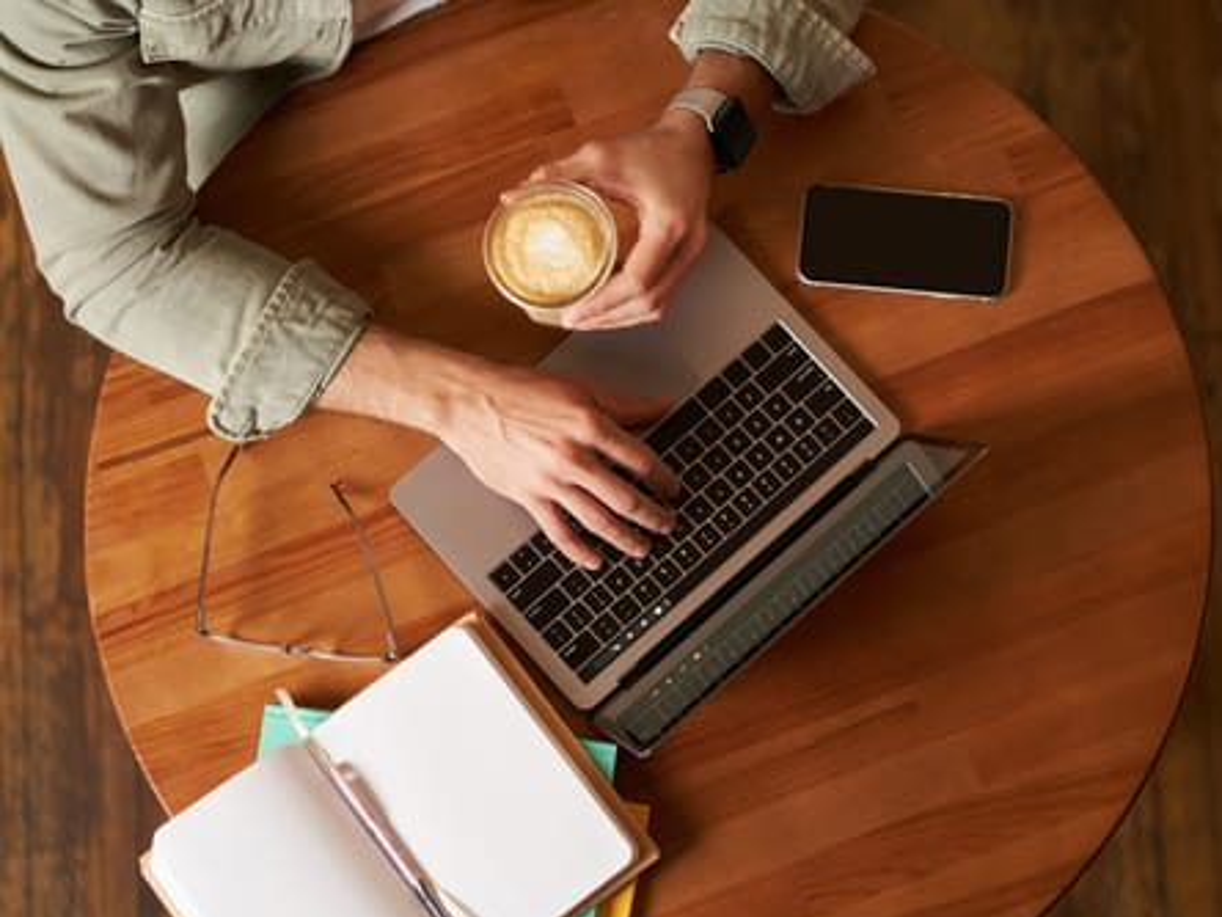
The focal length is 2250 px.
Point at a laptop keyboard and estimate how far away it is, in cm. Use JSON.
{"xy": [714, 502], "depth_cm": 159.4}
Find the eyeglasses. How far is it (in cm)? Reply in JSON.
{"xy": [293, 645], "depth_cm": 162.4}
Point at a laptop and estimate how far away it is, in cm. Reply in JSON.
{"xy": [733, 502], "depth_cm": 159.2}
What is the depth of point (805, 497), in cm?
159.1
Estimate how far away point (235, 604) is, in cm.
163.3
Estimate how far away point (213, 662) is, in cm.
162.8
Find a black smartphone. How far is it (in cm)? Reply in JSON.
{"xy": [906, 240], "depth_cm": 163.4}
